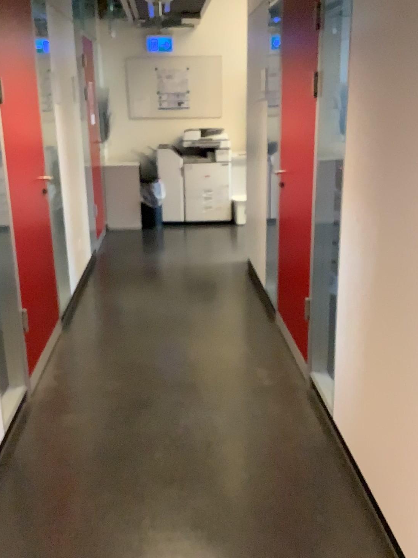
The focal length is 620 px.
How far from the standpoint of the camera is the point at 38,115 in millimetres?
3682

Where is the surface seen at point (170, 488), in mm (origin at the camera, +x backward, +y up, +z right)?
(-2500, -848, -157)

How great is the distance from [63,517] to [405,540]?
4.02ft

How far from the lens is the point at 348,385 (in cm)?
259

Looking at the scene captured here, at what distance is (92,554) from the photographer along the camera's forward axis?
2139mm

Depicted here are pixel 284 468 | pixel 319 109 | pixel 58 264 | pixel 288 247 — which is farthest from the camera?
pixel 58 264

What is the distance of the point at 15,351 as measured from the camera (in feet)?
9.72

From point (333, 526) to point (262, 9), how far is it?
3.59 metres

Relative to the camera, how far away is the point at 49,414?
3.10 metres

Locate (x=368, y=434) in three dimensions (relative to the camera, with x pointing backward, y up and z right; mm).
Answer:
(-2357, -590, 605)

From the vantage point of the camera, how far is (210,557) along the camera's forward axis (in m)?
2.12

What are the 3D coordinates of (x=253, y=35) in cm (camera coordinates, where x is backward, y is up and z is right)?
(-472, 187, 34)

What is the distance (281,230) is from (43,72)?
1826 millimetres

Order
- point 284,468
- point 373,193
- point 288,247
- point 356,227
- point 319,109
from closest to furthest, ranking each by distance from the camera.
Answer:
point 373,193
point 356,227
point 284,468
point 319,109
point 288,247

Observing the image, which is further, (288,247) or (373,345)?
(288,247)

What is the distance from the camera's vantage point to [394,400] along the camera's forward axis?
206 centimetres

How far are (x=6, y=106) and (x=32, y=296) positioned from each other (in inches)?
41.3

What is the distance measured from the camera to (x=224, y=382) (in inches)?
135

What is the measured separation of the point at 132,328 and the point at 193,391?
1033mm

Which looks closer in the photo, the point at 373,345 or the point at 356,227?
the point at 373,345

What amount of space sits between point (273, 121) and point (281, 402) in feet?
7.48

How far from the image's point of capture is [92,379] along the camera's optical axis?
3.47m

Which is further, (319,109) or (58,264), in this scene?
(58,264)
